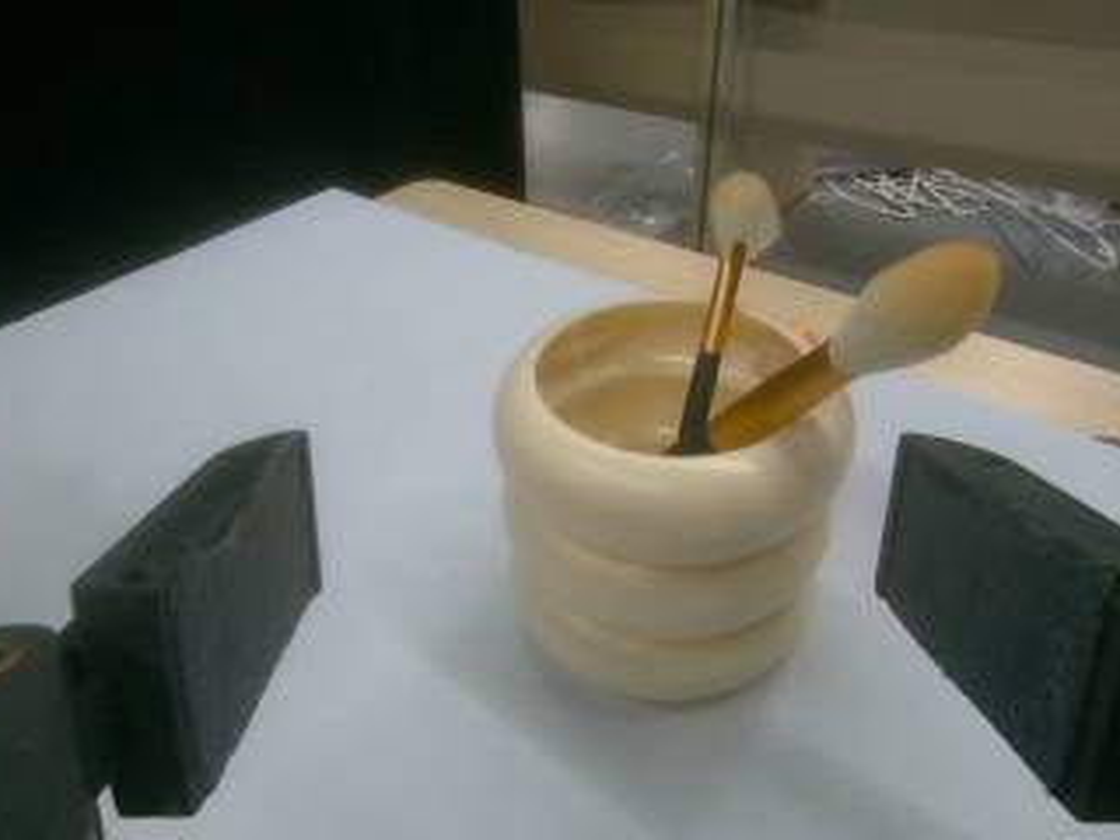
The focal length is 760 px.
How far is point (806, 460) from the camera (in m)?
0.194
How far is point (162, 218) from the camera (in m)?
0.960
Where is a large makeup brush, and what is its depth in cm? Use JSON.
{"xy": [922, 306], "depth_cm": 15.4}
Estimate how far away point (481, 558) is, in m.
0.298
